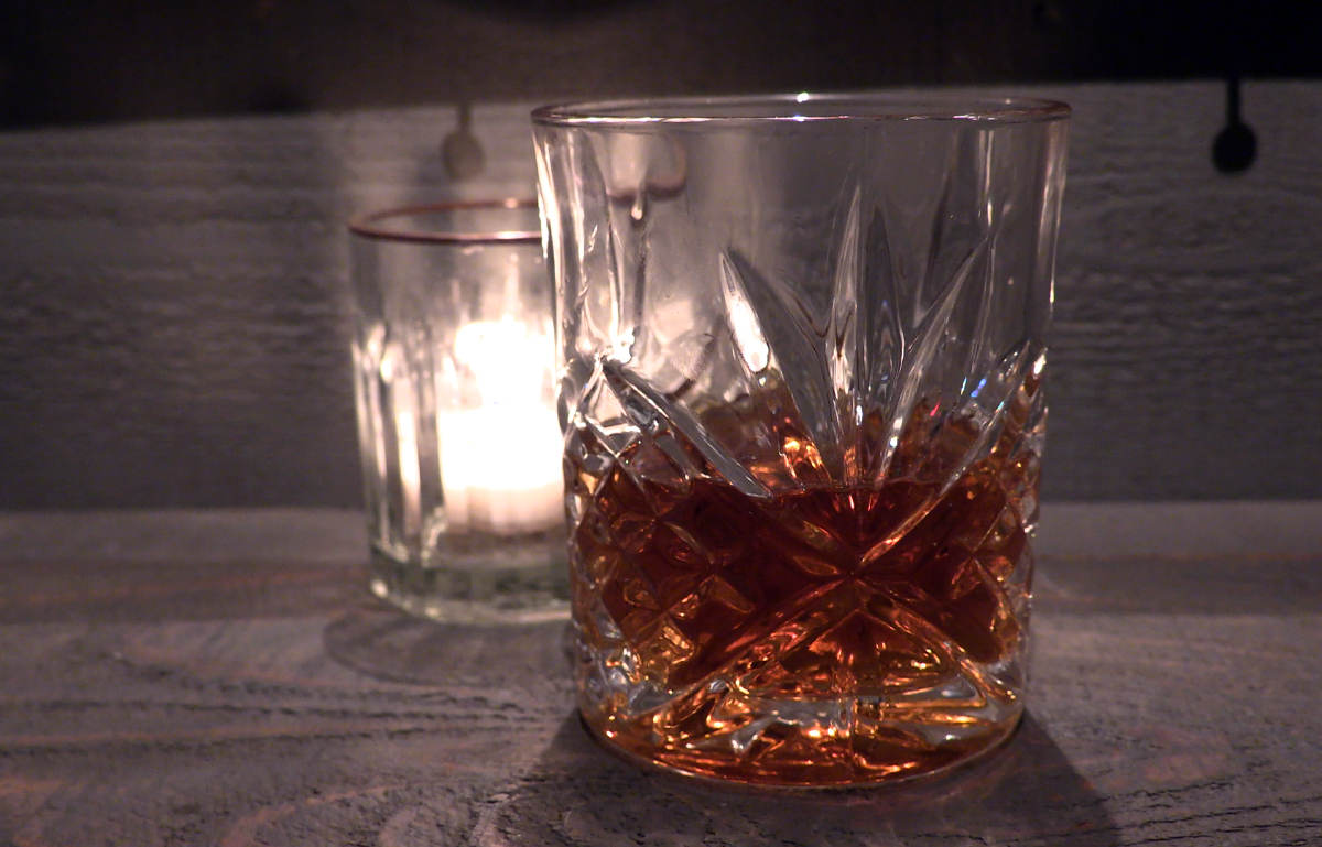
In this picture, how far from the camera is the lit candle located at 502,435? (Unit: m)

I'd estimate 0.377 m.

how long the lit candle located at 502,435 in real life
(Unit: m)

I'd say 0.040 m.

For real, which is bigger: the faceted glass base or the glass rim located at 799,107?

I think the glass rim.

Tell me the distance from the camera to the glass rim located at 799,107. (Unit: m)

The depth is 0.343 m.

